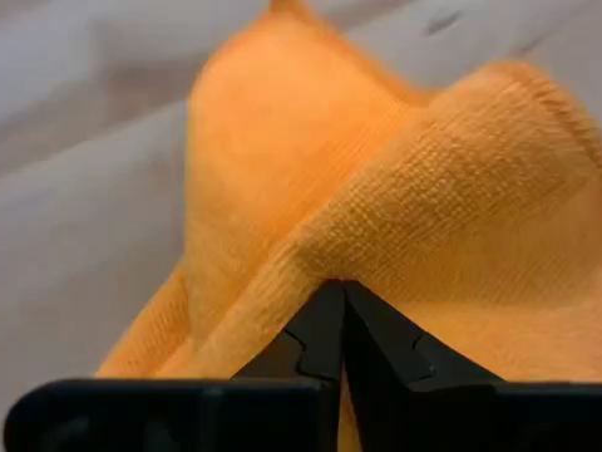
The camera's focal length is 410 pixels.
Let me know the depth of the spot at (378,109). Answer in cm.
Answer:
13.1 cm or so.
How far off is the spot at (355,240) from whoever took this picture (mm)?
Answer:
Somewhere near 105 mm.
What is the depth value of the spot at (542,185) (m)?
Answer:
Maybe 0.114 m.
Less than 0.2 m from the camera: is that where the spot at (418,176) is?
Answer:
Yes
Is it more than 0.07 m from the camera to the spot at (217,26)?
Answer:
Yes
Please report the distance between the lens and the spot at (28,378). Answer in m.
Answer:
Estimated at 0.143 m.
